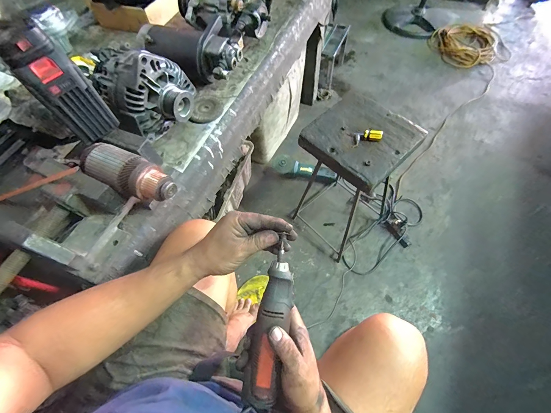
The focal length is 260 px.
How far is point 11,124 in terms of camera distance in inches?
22.90

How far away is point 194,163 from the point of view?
1.907 feet

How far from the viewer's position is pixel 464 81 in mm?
1457

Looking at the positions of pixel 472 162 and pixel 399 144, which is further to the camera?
pixel 472 162

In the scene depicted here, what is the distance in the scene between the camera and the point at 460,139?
51.29 inches

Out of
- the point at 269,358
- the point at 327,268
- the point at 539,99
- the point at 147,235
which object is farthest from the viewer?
the point at 539,99

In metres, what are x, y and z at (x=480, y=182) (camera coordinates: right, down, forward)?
(0.944, -0.112, 1.205)

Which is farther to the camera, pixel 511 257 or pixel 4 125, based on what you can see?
pixel 511 257

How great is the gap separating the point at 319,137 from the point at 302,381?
548 mm

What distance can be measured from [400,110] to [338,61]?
516mm

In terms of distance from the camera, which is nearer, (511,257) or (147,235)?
(147,235)

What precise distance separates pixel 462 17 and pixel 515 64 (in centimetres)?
50.6

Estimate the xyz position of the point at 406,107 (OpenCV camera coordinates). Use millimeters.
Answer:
(703, -530, 1407)

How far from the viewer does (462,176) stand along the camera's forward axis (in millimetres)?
1209

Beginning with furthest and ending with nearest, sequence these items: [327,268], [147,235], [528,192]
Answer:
[528,192]
[327,268]
[147,235]

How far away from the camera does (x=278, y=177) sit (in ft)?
3.99

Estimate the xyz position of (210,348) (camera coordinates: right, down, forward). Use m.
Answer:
(-0.119, 0.259, 0.479)

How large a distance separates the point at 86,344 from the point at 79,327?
2.3 centimetres

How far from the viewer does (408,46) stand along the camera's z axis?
1.65m

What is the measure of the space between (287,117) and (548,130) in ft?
4.42

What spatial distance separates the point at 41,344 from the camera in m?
0.31

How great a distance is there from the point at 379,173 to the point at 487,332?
29.46 inches

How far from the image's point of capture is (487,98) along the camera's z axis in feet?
4.59
